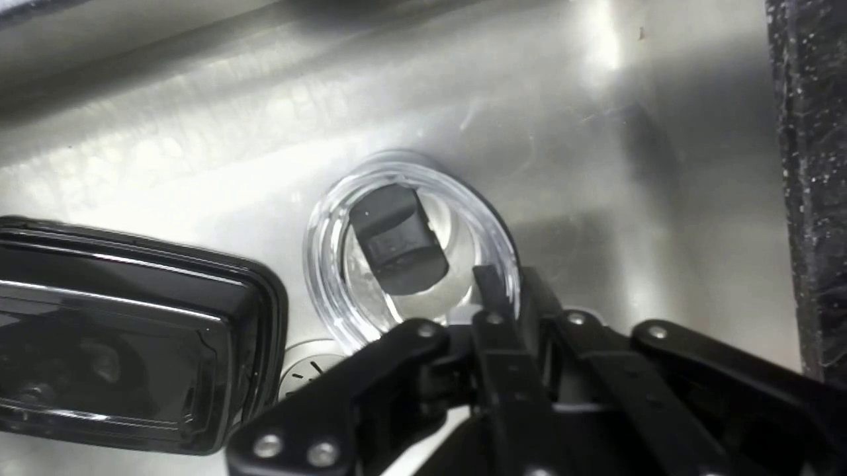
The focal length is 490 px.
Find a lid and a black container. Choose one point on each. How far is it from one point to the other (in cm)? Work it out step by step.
Lid: at (404, 230), depth ≈ 18.4 cm
Black container: at (145, 319), depth ≈ 29.4 cm
Difference in the image plane ≈ 16.9 cm
Depth difference = 29.4 − 18.4 = 11.0 cm
Total distance = √(difference in the image plane² + depth difference²) = √(16.9² + 11.0²) = 20.2 cm
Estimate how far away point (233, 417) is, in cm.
32.7
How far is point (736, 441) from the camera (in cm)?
10.6
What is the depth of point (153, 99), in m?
0.307
